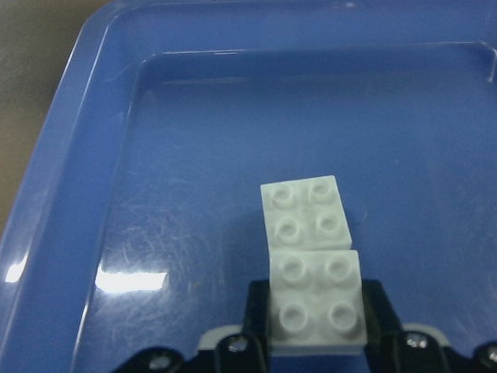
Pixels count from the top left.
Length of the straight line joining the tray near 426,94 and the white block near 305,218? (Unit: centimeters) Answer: about 11.7 cm
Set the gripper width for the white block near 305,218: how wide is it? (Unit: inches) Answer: about 1.2 in
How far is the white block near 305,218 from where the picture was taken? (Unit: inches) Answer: about 6.6 in
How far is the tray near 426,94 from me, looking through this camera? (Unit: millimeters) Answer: about 239 mm
